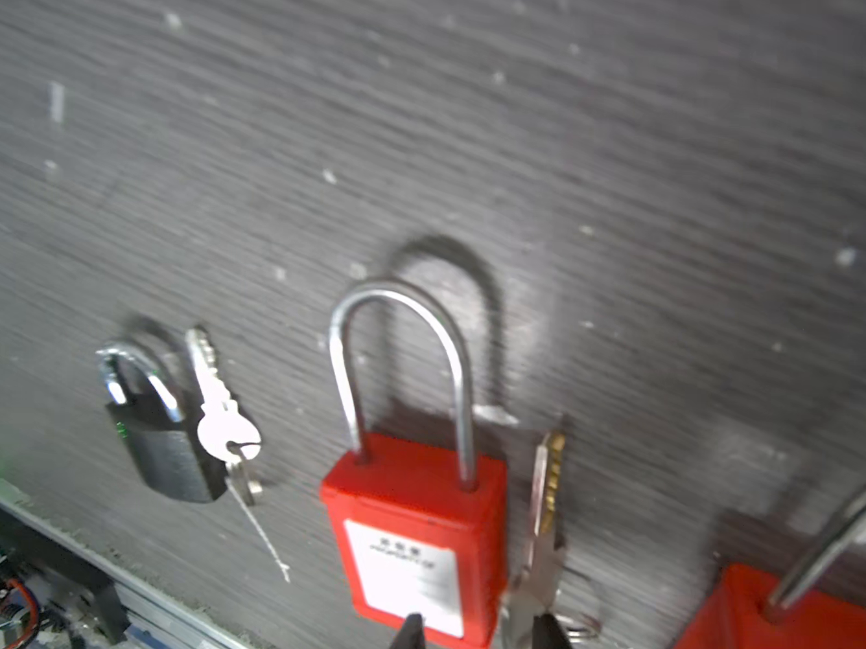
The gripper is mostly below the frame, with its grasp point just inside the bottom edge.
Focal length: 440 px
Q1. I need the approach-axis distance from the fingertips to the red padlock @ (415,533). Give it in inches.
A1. 0.3 inches

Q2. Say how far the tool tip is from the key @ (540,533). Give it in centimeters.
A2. 2.4 centimeters

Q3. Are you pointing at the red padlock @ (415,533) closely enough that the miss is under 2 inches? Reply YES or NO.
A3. YES

